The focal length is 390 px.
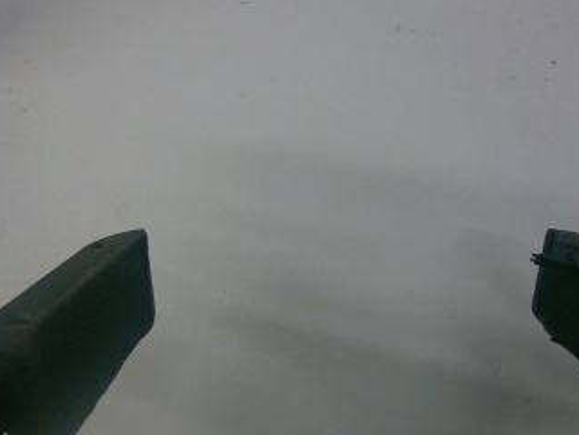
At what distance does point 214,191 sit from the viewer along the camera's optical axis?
0.471ft

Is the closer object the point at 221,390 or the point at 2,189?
the point at 221,390

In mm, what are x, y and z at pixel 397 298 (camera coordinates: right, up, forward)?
(32, -24, 115)

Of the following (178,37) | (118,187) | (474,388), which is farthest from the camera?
(178,37)

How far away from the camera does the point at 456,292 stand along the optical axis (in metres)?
0.11

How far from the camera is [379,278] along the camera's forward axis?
11.9 centimetres

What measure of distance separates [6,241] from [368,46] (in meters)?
0.16

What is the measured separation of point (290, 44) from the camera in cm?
17.4

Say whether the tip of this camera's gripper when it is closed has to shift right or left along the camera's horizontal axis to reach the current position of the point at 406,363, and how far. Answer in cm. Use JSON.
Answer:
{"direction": "right", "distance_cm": 1.9}

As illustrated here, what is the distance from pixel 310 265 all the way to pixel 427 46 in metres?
0.11

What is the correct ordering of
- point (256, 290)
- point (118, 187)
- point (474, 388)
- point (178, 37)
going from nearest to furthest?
point (474, 388) < point (256, 290) < point (118, 187) < point (178, 37)

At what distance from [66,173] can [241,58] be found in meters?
0.09

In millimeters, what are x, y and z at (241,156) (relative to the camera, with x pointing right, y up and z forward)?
(-18, 23, 149)

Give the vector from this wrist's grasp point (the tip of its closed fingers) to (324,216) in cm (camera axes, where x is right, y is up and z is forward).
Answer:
(-0.1, 0.7, 2.0)

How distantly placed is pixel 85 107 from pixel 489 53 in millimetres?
171

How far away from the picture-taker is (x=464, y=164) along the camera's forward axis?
0.13 meters

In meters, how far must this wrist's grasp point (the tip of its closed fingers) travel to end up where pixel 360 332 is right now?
0.03

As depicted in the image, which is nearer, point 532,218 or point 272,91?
point 532,218

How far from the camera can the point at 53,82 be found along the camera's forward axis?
7.36 inches

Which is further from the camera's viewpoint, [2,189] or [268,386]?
[2,189]

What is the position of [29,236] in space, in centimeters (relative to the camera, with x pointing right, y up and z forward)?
(-9.5, -0.7, 14.7)

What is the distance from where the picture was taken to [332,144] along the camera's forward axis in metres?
0.14

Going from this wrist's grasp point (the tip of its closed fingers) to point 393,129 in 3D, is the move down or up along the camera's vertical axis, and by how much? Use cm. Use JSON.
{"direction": "up", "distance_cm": 3.9}

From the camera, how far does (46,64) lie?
194 mm

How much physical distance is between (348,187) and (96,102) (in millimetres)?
120

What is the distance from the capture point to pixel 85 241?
0.462 ft

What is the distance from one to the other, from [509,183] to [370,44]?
0.08 metres
